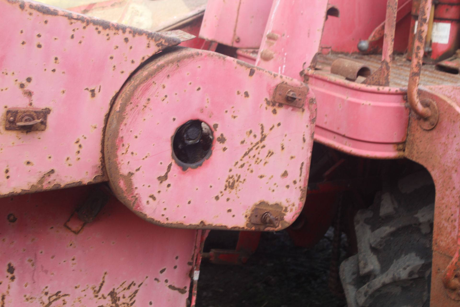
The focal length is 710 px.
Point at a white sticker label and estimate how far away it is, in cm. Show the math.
Position in the image: (438, 32)
Opposite edges: (414, 26), (450, 34)
Size in the image = sqrt((450 - 414)^2 + (34 - 26)^2) = 37 px
Real size ≈ 13.0 cm
Depth = focal length * real size / size in the image = 710 * 13.0 / 37 = 249.5 cm
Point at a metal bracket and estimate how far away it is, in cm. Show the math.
Position in the image: (26, 119)
Opposite edges: (6, 120), (46, 118)
Size in the image = sqrt((46 - 6)^2 + (120 - 118)^2) = 40 px
Real size ≈ 8.8 cm
Depth = focal length * real size / size in the image = 710 * 8.8 / 40 = 156.2 cm
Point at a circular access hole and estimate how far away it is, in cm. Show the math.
Position in the image: (192, 143)
Opposite edges: (183, 166), (201, 120)
Size in the image = sqrt((201 - 183)^2 + (166 - 120)^2) = 49 px
Real size ≈ 12.3 cm
Depth = focal length * real size / size in the image = 710 * 12.3 / 49 = 178.2 cm
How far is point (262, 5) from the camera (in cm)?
269.5
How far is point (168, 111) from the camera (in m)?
1.694
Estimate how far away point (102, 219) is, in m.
1.888
